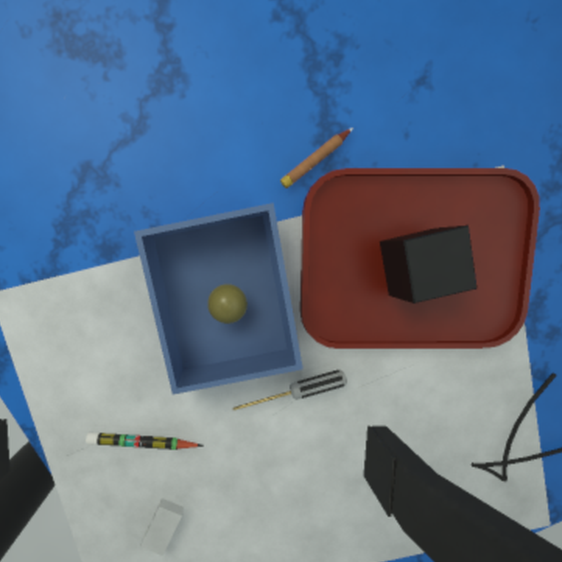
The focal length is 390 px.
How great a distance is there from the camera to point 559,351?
0.497 m

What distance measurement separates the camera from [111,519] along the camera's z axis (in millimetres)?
437

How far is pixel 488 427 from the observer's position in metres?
0.493

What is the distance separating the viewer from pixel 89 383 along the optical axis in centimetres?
42.0

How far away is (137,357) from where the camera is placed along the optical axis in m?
0.426

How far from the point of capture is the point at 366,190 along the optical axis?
444mm

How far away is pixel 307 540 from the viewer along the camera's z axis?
475mm

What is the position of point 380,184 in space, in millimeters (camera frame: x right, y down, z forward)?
(103, -102, 446)

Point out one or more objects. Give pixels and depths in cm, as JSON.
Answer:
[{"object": "cube", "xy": [428, 263], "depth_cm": 39.5}, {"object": "bin", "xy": [190, 282], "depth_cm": 42.5}, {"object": "ball", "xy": [228, 304], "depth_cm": 39.0}, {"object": "block", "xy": [162, 526], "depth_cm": 43.1}, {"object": "screwdriver", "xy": [309, 386], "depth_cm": 43.7}, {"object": "tray", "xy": [403, 207], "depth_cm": 45.2}]

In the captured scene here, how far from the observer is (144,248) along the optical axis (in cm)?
35.6

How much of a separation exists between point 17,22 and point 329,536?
0.682 meters

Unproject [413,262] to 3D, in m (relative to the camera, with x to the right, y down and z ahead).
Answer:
(0.122, -0.015, 0.392)

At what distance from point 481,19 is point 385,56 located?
0.104 meters
